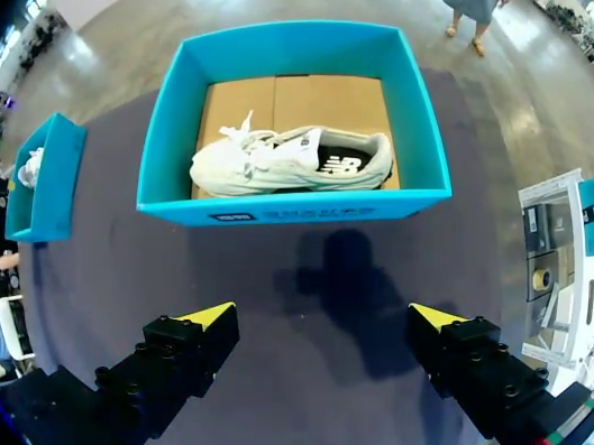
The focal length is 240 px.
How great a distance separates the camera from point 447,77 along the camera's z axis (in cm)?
39.4

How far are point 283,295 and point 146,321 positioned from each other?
0.28 m

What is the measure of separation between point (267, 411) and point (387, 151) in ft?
1.51

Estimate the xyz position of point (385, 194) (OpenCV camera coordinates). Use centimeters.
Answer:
(8.9, -2.9, 22.6)

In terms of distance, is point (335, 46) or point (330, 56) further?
point (330, 56)

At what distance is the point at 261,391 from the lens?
331 millimetres

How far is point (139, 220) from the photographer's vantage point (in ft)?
1.26

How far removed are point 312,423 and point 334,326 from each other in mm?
208

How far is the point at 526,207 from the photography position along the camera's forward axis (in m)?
0.69

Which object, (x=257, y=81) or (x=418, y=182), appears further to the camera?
(x=257, y=81)

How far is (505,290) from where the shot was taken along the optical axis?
1.069 ft

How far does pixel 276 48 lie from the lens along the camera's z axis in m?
0.33

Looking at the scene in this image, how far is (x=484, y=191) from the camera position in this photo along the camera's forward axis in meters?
0.36

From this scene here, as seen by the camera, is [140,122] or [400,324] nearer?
[400,324]

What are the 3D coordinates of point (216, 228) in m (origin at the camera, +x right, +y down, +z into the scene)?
(-0.133, 0.009, 0.373)

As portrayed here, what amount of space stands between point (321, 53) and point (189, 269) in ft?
1.44

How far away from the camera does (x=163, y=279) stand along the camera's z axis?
1.203 ft
